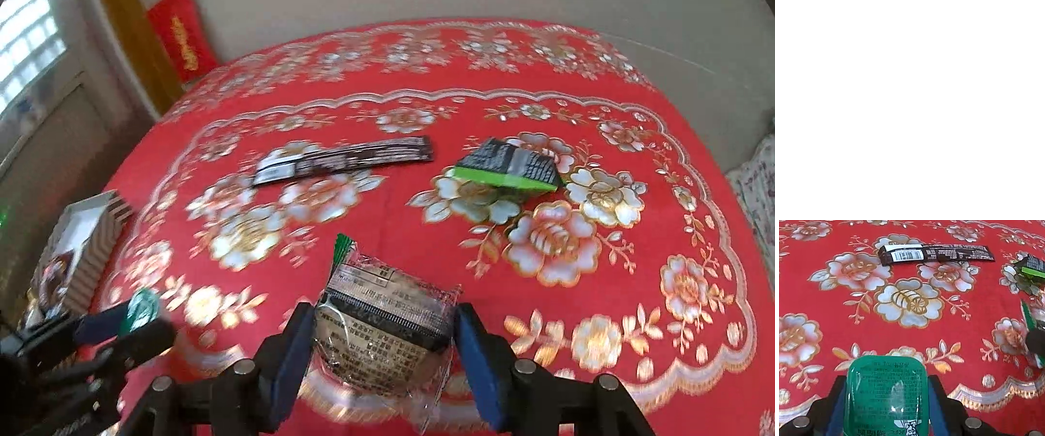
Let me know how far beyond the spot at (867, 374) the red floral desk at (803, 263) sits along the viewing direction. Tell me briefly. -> Depth difference is 7.6 centimetres.
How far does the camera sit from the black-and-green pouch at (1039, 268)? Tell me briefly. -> It's about 22.5 centimetres away.
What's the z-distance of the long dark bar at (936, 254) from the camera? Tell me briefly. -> 22.2 centimetres.
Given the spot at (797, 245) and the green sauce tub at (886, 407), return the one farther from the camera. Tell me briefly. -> Probably the spot at (797, 245).
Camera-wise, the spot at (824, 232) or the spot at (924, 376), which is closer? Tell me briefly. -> That would be the spot at (924, 376).
